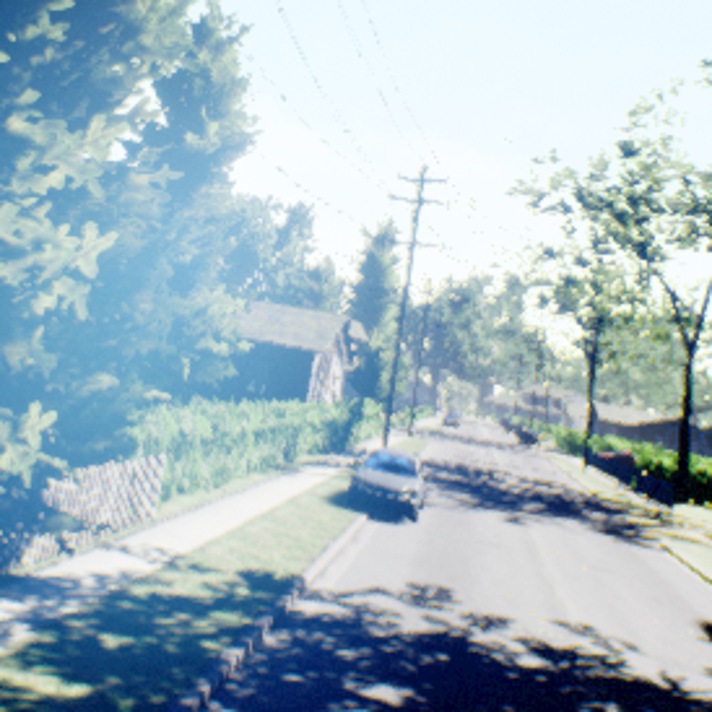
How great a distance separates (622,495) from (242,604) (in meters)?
39.5

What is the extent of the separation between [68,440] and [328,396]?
38.3 meters

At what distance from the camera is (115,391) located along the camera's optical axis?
9.37 meters

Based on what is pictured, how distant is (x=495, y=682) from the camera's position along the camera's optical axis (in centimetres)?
1224

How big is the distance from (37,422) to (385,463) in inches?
706

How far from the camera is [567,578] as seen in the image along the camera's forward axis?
21006 millimetres

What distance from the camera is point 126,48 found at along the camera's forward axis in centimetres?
972

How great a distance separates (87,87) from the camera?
9.82 m

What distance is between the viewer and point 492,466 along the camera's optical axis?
2080 inches

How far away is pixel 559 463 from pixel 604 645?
2149 inches

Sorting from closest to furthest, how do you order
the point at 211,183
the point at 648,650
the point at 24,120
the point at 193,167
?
the point at 24,120
the point at 648,650
the point at 193,167
the point at 211,183

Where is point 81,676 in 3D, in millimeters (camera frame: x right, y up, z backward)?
(-2818, -3103, -8923)

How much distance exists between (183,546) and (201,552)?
0.37 meters

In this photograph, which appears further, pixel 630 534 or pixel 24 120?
pixel 630 534

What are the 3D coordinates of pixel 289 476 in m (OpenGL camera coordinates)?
(-2.32, -3.58, -28.03)

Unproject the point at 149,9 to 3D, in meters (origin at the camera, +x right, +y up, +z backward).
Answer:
(-2.51, 4.19, -9.23)

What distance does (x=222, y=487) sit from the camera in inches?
931

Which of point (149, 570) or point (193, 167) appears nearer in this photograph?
point (149, 570)

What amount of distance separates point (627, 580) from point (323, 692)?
1378 cm

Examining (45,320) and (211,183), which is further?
(211,183)

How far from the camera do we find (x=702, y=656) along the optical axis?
1633 centimetres

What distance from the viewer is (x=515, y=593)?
1806 centimetres

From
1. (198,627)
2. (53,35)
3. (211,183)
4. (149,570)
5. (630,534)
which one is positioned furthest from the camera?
(211,183)
